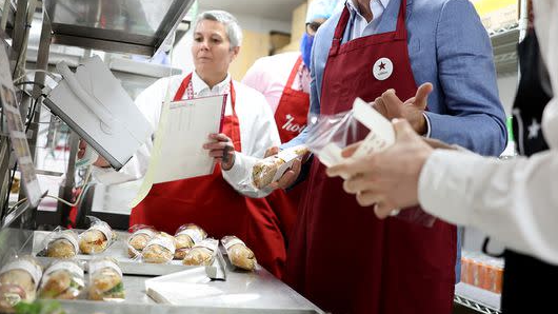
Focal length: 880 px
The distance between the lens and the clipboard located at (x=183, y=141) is 2.407m.
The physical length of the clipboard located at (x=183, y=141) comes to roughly 0.375m.
